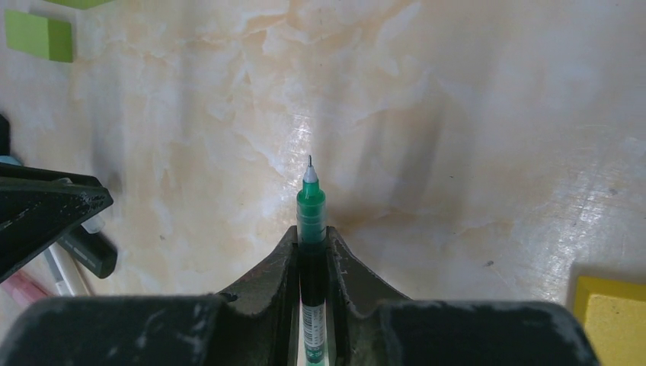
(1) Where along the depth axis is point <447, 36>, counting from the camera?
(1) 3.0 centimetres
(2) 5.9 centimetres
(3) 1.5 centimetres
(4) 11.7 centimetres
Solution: (4)
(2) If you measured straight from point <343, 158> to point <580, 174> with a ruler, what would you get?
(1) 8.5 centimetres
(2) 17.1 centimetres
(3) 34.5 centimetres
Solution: (1)
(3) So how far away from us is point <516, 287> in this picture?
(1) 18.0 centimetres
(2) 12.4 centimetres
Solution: (2)
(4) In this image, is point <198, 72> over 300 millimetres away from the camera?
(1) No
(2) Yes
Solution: (1)
